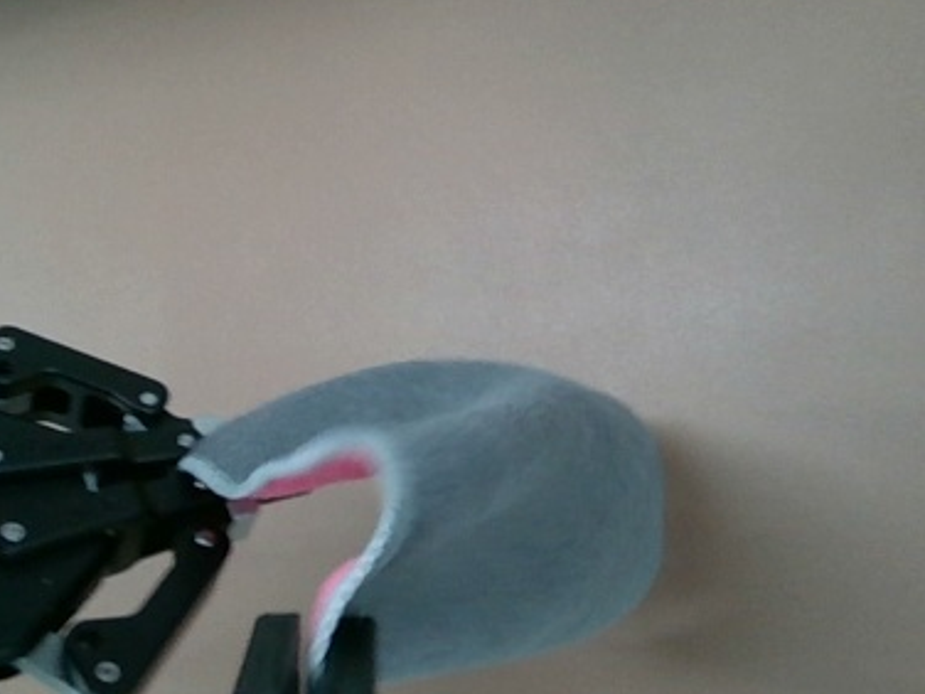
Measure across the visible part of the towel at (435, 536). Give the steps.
True span ≈ 6.9 cm
Edge pixels: (400, 361), (462, 668)
Apparent span = √((462 − 400)² + (668 − 361)²) = 313 px
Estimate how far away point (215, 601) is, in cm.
60.2
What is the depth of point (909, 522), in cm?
44.8
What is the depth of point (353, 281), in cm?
58.5
